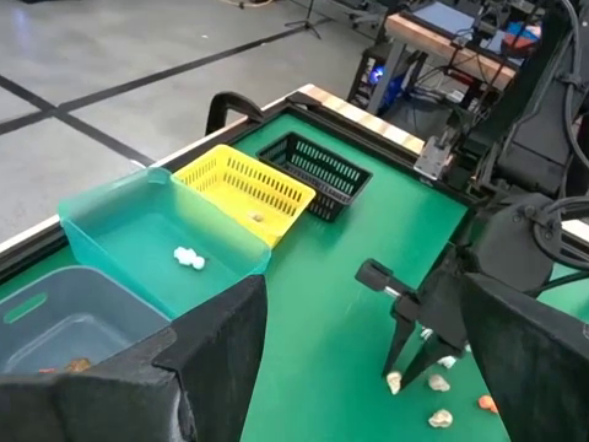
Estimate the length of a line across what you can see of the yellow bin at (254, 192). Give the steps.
Actual span ≈ 15.4 cm
Opposite edges: (205, 155), (295, 220)
Apparent span = √((295 − 205)² + (220 − 155)²) = 111 px
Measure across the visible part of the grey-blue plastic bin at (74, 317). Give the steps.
Actual span ≈ 7.5 cm
Opposite edges: (37, 282), (77, 357)
Apparent span = √((77 − 37)² + (357 − 282)²) = 85 px
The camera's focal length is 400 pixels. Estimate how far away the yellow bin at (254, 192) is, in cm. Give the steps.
Depth = focal length × actual span / apparent span = 400 × 15.4 / 111 = 55.5 cm
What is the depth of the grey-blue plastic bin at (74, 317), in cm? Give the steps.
Depth = focal length × actual span / apparent span = 400 × 7.5 / 85 = 35.3 cm
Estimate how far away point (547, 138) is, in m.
0.39
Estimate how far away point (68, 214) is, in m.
0.39
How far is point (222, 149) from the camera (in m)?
0.56
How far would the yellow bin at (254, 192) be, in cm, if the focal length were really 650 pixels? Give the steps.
Depth = focal length × actual span / apparent span = 650 × 15.4 / 111 = 90.2 cm
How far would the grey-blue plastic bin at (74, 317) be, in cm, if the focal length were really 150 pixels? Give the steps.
Depth = focal length × actual span / apparent span = 150 × 7.5 / 85 = 13.2 cm
